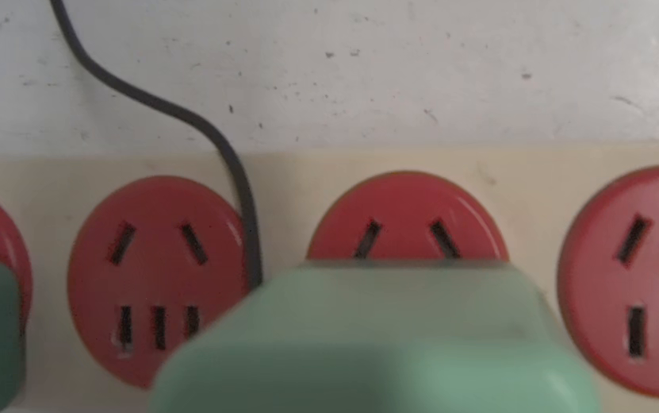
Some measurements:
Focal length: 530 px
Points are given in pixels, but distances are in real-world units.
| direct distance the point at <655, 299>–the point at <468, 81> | 2 inches. |
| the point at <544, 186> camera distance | 4 inches. |
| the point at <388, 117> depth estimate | 5 inches. |
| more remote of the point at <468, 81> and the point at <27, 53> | The point at <27, 53>. |
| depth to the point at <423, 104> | 5 inches. |
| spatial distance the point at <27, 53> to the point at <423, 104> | 4 inches. |
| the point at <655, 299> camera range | 4 inches. |
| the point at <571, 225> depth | 4 inches. |
